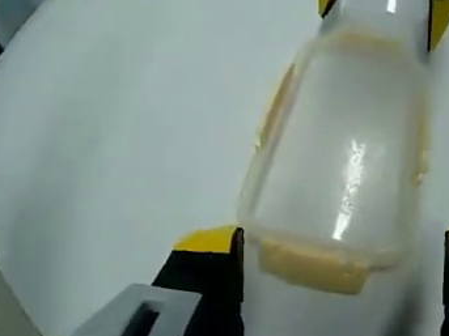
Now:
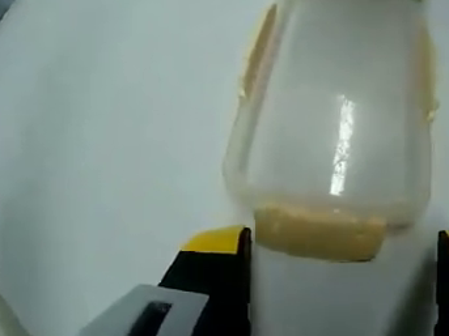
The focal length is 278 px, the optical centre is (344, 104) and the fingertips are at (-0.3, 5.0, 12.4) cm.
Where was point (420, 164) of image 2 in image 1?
[408, 217]
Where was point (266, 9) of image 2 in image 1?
[284, 71]
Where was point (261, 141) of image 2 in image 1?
[270, 186]
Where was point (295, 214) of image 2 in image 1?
[293, 251]
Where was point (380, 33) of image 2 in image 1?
[388, 95]
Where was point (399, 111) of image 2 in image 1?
[394, 171]
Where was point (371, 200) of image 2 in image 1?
[360, 246]
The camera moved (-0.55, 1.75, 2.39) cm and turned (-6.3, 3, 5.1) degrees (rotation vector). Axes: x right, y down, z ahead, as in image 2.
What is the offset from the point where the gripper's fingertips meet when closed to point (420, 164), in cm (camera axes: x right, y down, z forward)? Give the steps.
In image 1: (408, 217)
Lens distortion: too large to triangulate
Depth: about 15.0 cm
Right of the camera: about 4.3 cm
Down from the camera: about 3.3 cm
Offset = (right, down, depth) - fingertips = (4.3, 3.3, 15.0) - (-0.3, 5.0, 12.4) = (4.6, -1.7, 2.6) cm
If I closed now, would that point be between the fingertips? no
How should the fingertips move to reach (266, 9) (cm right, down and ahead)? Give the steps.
In image 1: (284, 71)
Lens distortion: too large to triangulate
Depth: about 20.2 cm
Right of the camera: about -6.1 cm
Down from the camera: about -7.4 cm
Offset = (right, down, depth) - fingertips = (-6.1, -7.4, 20.2) - (-0.3, 5.0, 12.4) = (-5.8, -12.4, 7.8) cm
If I closed now, would that point be between the fingertips? no
